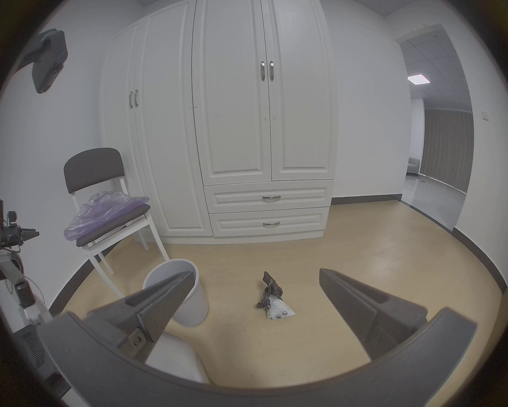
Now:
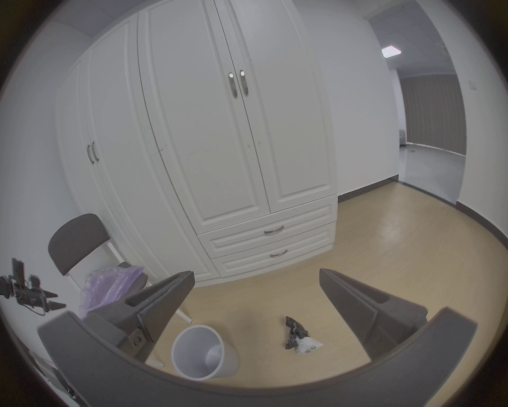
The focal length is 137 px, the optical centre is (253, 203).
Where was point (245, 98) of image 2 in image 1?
[270, 82]
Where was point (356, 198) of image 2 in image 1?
[355, 205]
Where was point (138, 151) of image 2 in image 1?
[175, 105]
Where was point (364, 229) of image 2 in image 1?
[357, 229]
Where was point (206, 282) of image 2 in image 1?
[198, 239]
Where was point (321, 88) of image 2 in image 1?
[333, 88]
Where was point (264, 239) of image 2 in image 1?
[261, 204]
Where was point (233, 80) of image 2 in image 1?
[264, 68]
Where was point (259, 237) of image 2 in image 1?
[256, 201]
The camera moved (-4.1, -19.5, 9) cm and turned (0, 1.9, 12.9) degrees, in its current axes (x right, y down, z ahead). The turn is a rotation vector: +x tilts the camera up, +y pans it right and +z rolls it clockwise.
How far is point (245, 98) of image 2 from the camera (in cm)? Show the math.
In image 1: (270, 82)
Lens distortion: too large to triangulate
Estimated depth ≈ 46.7 cm
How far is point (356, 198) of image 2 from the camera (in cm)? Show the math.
In image 1: (355, 205)
Lens distortion: too large to triangulate
Estimated depth ≈ 136.9 cm
